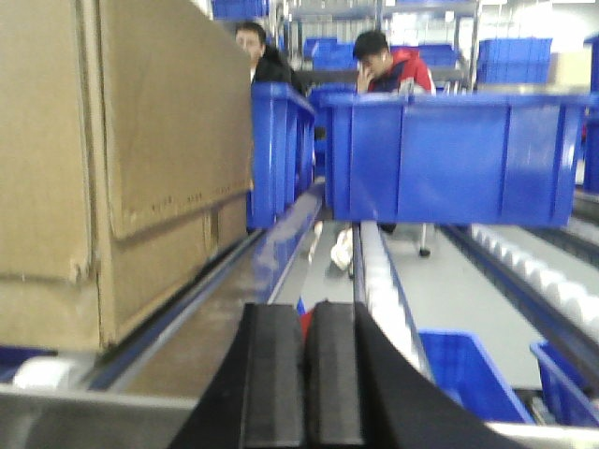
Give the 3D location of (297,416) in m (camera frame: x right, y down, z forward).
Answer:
(0.000, 0.034, 0.075)

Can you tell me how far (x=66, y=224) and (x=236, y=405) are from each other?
19.4 cm

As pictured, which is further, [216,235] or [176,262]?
[216,235]

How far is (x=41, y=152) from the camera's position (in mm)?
229

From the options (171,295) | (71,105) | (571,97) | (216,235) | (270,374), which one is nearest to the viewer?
(270,374)

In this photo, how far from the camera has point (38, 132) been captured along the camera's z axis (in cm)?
22.7

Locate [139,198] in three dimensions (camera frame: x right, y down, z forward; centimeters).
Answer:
(-9.2, -0.6, 27.1)

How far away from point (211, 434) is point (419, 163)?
0.600 metres

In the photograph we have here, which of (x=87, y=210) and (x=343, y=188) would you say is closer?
(x=87, y=210)

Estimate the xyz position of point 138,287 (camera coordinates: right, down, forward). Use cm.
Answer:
(-9.7, 4.8, 28.4)

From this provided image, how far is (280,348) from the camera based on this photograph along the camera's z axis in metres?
0.091

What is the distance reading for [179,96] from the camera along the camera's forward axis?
0.319 meters

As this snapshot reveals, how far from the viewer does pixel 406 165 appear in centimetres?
63.5

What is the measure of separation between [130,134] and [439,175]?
47.3 cm

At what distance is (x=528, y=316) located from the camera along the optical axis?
39.8 centimetres

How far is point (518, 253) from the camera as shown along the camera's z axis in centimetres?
47.8

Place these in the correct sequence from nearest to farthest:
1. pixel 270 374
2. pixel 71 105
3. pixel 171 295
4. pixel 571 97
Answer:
pixel 270 374 → pixel 71 105 → pixel 171 295 → pixel 571 97

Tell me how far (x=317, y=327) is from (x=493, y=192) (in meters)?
0.595

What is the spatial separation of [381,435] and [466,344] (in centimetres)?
104.3

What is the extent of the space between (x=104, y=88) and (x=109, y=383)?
16.2cm

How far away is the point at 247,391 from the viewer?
79 mm

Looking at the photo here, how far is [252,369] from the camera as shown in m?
0.085
